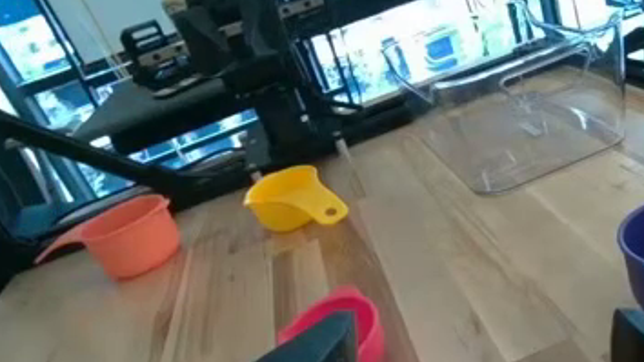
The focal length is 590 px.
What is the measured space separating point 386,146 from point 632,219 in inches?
16.73

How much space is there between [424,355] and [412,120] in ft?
1.494

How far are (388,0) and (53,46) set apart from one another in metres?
2.819

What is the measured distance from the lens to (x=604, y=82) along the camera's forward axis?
464 mm

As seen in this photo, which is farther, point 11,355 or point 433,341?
point 11,355

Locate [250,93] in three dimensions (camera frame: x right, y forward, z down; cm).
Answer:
(-7.8, 71.6, -9.8)

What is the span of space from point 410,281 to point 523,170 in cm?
15.0

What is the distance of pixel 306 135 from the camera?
2.416 feet

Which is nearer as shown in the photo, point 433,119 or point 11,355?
point 433,119

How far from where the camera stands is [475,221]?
46.0cm

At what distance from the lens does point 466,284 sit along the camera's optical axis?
387 millimetres

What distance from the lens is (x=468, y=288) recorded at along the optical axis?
0.382 metres

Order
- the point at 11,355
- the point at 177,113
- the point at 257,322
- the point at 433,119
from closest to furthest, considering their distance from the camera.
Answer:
the point at 257,322 → the point at 433,119 → the point at 11,355 → the point at 177,113

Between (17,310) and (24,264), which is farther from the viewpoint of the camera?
(24,264)

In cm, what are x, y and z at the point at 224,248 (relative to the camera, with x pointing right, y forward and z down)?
(-9.2, 60.4, 6.7)

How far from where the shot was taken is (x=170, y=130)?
114.3 centimetres

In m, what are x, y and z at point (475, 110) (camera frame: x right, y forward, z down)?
(0.121, 0.456, -0.056)

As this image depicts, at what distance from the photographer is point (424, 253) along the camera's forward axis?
0.443 m

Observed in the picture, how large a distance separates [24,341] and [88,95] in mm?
3133

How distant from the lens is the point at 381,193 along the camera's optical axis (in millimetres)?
581

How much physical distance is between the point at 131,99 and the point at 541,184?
101.0 cm

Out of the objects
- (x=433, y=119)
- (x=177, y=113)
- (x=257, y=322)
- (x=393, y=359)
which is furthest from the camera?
(x=177, y=113)

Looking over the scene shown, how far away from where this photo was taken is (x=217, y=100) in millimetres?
1135
